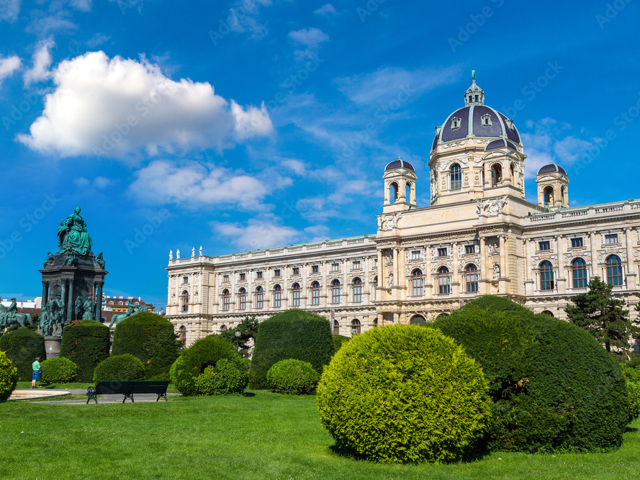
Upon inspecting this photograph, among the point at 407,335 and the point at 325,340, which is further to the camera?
the point at 325,340

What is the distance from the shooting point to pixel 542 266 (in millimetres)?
63473

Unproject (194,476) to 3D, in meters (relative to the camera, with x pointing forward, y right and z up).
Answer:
(11.24, -2.32, -4.36)

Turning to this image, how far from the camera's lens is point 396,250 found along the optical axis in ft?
231

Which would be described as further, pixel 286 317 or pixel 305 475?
pixel 286 317

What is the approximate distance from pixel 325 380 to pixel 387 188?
6246 cm

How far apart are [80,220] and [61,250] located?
329 cm

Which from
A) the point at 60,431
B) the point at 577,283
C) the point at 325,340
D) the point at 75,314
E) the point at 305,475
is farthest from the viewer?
the point at 577,283

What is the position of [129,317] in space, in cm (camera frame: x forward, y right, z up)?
(3113, -968, -396)

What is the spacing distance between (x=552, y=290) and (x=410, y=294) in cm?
1557

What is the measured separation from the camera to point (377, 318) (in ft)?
233

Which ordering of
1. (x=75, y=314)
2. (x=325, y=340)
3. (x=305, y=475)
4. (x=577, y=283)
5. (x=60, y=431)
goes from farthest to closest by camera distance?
(x=577, y=283) > (x=75, y=314) > (x=325, y=340) > (x=60, y=431) > (x=305, y=475)

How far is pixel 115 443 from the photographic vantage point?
46.1 feet

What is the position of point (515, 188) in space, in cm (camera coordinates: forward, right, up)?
(6661, 2137, 567)

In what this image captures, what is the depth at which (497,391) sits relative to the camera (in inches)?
549

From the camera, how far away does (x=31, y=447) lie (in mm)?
13268

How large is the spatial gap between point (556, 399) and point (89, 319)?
39.2m

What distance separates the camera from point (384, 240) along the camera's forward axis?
7133 cm

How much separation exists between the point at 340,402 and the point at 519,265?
5471cm

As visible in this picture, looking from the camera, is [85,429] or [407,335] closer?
[407,335]

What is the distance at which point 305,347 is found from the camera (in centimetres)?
2963

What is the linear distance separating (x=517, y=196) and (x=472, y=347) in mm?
55576

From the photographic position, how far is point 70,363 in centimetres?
3306
